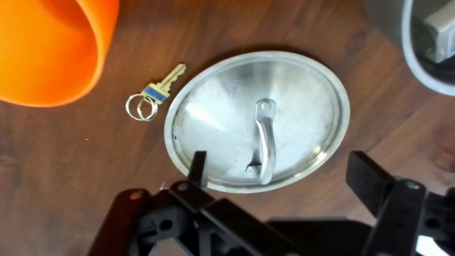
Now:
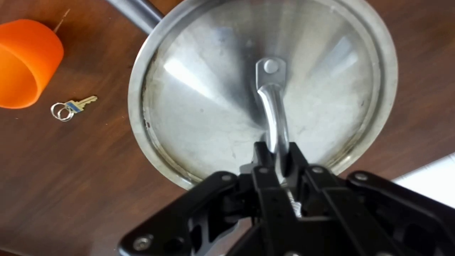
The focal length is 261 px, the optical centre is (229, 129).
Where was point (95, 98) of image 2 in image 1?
[183, 68]
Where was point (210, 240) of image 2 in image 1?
on the gripper
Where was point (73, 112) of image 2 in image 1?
[156, 103]
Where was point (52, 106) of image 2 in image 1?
[126, 104]
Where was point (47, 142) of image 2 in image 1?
[135, 161]
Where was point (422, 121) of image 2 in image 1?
out of view
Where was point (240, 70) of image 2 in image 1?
moved
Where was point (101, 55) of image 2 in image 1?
out of view
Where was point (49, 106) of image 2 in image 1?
[122, 104]
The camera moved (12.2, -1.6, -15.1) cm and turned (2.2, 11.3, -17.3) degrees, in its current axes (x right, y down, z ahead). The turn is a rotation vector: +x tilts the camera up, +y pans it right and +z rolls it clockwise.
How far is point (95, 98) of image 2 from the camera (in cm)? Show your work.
Same point in image 1: (183, 68)
Lens distortion: small
Without the rotation = (183, 68) rotated by (-2.2, -11.3, 17.3) degrees = (149, 56)
Parallax in x = 149 − 95 = 54 px
Pixels from centre = 149 − 229 = -80 px
Depth = (focal length × move right − pixels from centre × move ahead) / parallax = (261 × 12.2 − (-80) × (-15.1)) / 54 = (3184.2 − 1208) / 54 = 1976.2 / 54 = 36.6 cm
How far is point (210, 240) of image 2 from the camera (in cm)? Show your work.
Same point in image 1: it moves with the camera, so can't triangulate
Depth ≈ 11.0 cm
